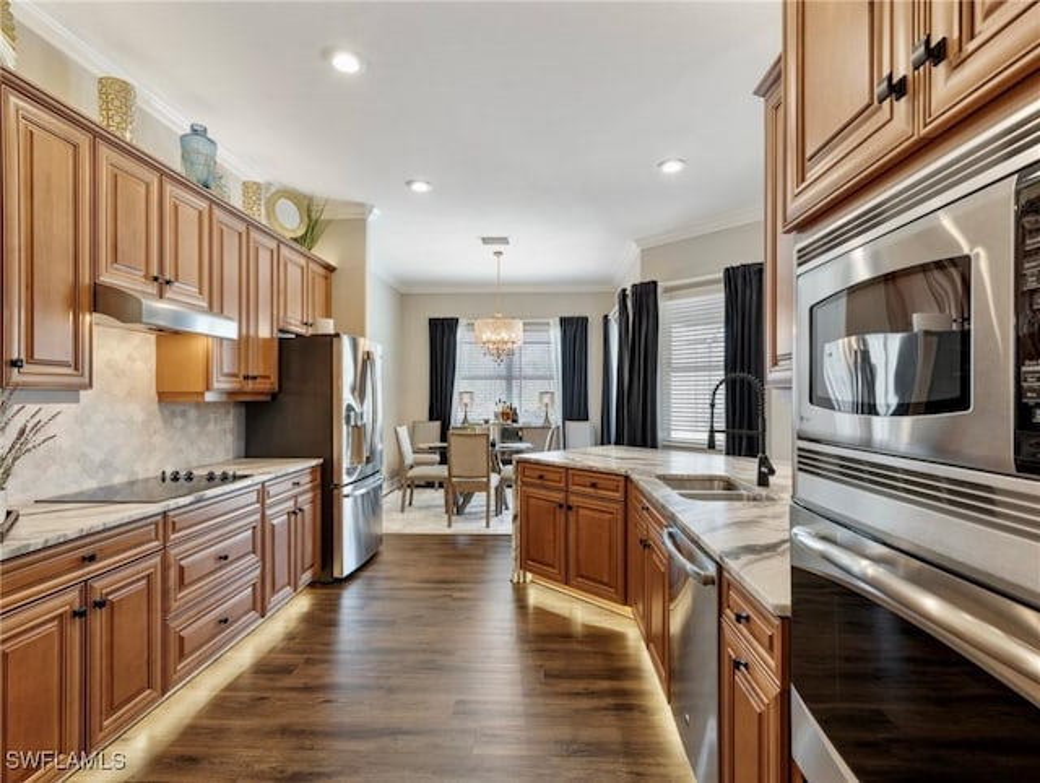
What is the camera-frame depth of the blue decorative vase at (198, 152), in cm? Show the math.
Edges: (198, 123), (198, 184)
True size across the line of sight ≈ 32.9 cm
Size in pixels = 184 - 123 = 61 px
Focal length ≈ 540 px
Depth = focal length × true size / size in pixels = 540 × 32.9 / 61 = 291.2 cm
